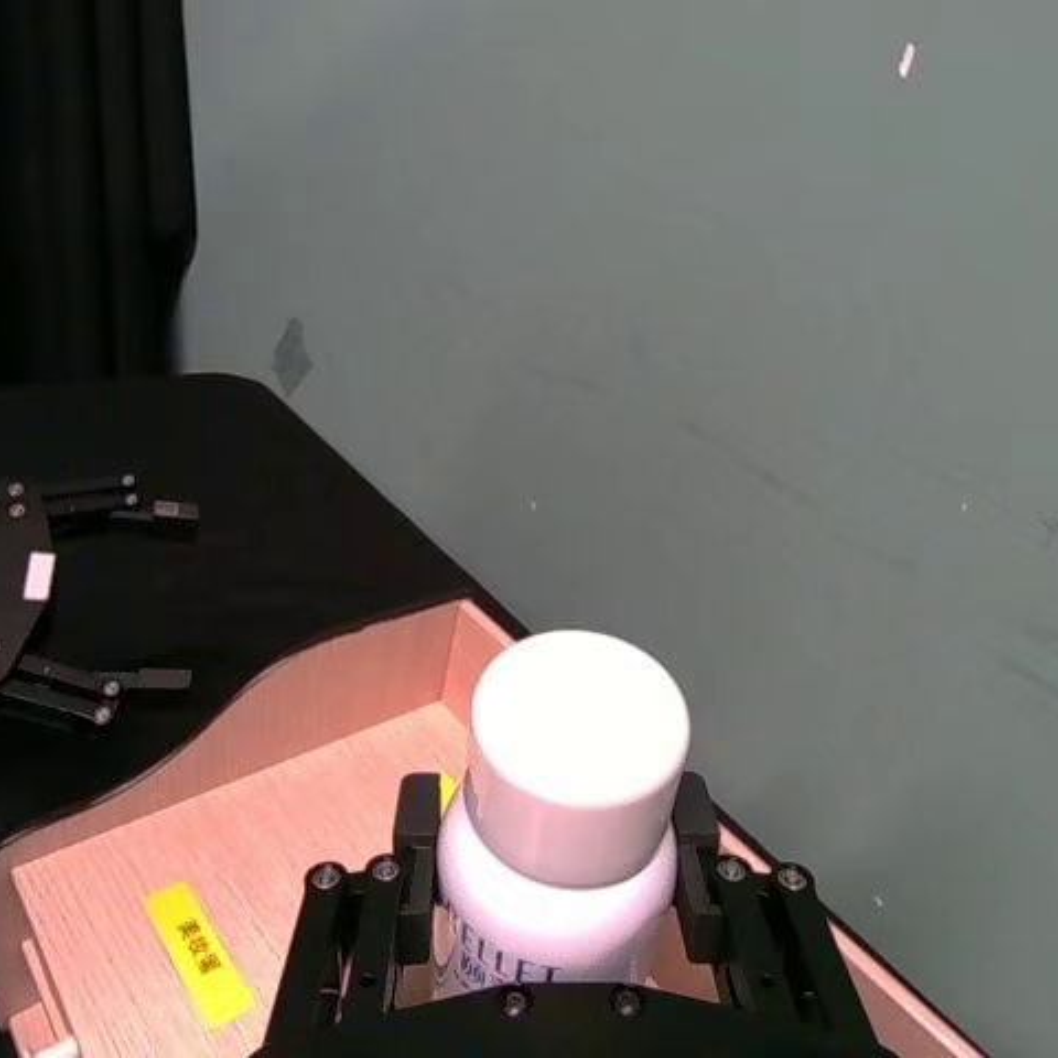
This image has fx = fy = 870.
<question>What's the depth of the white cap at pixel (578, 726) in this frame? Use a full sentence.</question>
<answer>The white cap at pixel (578, 726) has a depth from the camera of 0.132 m.</answer>
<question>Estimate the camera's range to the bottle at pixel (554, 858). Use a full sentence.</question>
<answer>The picture puts the bottle at pixel (554, 858) at a depth of 0.129 m.</answer>
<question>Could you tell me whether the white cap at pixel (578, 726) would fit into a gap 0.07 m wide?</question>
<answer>Yes</answer>
